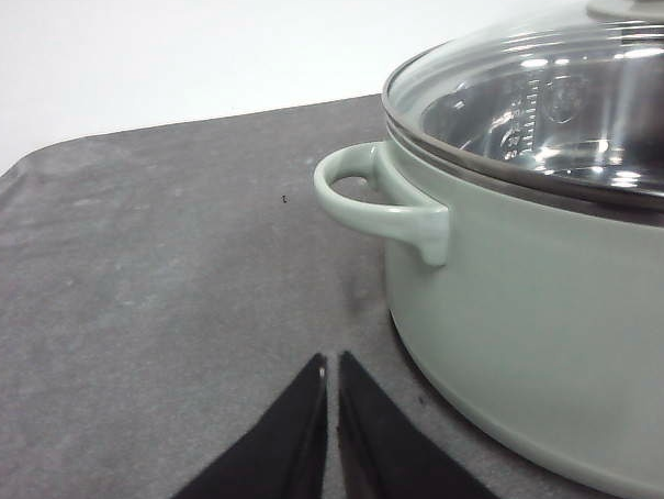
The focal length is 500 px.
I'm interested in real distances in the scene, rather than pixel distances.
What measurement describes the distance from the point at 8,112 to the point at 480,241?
0.724m

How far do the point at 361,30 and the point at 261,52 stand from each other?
13.8 centimetres

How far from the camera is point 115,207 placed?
1.665 feet

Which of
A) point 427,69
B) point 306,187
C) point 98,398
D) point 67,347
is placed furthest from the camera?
point 306,187

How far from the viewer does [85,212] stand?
50.3 cm

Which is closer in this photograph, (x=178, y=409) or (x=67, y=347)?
(x=178, y=409)

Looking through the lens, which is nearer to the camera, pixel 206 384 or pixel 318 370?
pixel 318 370

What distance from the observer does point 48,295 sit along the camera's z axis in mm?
386

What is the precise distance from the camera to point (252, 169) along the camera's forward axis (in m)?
0.549

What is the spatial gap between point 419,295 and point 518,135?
159mm

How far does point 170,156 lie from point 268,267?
0.305 m

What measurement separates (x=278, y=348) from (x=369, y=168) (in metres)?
0.135

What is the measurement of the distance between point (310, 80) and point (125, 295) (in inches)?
17.31

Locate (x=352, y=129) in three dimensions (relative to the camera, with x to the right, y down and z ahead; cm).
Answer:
(2.6, -15.0, 62.1)

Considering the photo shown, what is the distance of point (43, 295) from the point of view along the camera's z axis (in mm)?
387

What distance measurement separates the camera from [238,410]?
0.892 feet

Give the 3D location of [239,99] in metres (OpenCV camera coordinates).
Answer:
(-0.129, -0.210, 0.701)

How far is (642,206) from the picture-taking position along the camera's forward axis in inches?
5.02

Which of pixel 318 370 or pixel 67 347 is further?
pixel 67 347

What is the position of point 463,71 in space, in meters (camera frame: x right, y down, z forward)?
(0.076, -0.102, 0.287)

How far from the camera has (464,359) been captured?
20.5 centimetres

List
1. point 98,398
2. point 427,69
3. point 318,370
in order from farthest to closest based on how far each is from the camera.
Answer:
point 98,398 → point 427,69 → point 318,370

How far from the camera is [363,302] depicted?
1.092ft
